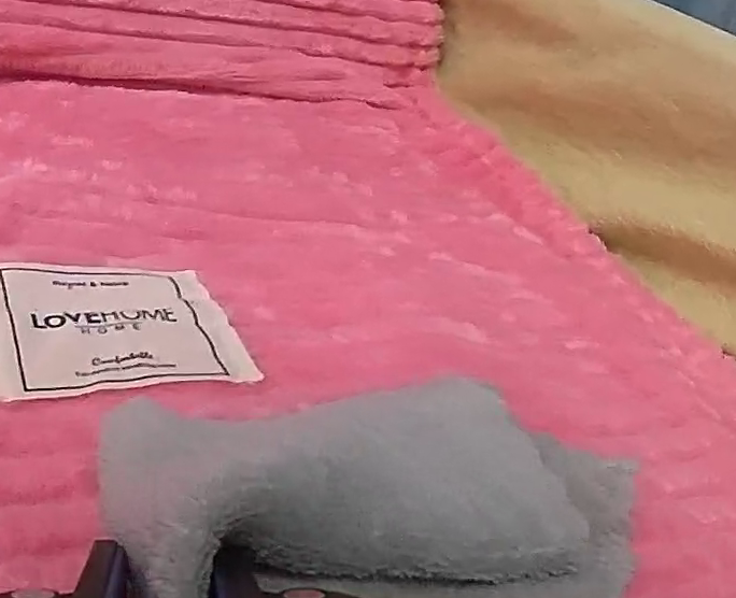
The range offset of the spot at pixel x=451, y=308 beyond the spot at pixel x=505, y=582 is 7 inches.
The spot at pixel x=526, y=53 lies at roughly 21 inches from the camera.
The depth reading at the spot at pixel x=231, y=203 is 14 inches.
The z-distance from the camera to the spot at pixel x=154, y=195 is 13 inches.
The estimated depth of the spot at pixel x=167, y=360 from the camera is 9 inches.
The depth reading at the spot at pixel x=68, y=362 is 9 inches.
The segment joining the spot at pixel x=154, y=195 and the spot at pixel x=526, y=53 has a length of 12 inches.
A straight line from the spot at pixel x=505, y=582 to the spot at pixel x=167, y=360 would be 5 inches long.
